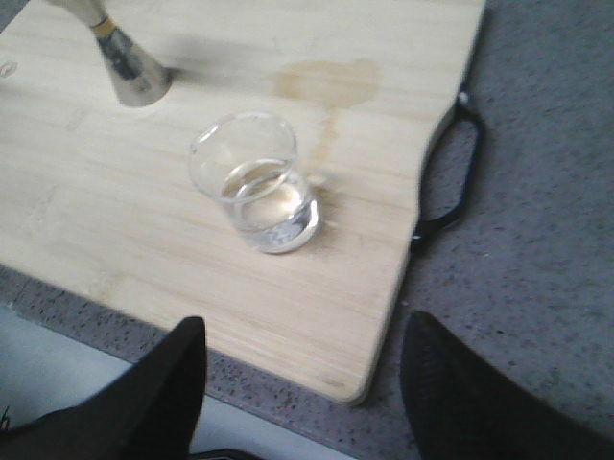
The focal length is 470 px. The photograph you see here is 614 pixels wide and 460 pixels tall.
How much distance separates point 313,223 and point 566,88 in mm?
173

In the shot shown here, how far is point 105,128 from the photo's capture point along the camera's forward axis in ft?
1.043

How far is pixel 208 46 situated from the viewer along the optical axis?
338 millimetres

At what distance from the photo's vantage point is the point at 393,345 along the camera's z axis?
0.225 m

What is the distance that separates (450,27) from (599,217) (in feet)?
0.477

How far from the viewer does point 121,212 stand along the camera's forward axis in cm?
27.9

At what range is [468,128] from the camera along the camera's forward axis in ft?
0.910

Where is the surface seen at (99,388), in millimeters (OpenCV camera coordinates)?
(-109, 87, 244)

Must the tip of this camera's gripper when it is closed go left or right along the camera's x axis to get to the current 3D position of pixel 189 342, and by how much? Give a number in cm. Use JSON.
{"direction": "left", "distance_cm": 2.6}

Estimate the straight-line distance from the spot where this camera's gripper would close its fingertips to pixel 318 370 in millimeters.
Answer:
96

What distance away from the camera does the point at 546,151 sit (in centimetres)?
26.1

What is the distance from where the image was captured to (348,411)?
21.3cm

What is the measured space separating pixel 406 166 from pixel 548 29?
147 millimetres

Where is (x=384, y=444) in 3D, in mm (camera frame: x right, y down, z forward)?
(32, 96, 203)

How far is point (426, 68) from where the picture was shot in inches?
11.21

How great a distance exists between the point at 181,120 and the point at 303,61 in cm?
8.8

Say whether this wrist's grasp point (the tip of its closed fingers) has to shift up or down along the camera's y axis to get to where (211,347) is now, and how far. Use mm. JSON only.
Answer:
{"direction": "down", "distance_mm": 28}

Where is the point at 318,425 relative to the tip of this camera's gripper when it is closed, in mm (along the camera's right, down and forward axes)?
(3, 61, 95)

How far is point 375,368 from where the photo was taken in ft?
0.705

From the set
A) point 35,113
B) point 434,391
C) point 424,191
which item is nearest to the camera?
point 434,391

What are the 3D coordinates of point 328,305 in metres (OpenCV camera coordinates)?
(0.009, 0.040, 0.222)

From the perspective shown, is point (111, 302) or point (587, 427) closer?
point (587, 427)

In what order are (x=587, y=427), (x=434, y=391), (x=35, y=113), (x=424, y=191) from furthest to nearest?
(x=35, y=113) > (x=424, y=191) > (x=587, y=427) > (x=434, y=391)

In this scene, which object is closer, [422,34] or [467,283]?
[467,283]

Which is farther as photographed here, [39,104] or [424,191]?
[39,104]

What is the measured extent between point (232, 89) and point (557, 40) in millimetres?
209

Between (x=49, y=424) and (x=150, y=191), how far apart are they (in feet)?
0.736
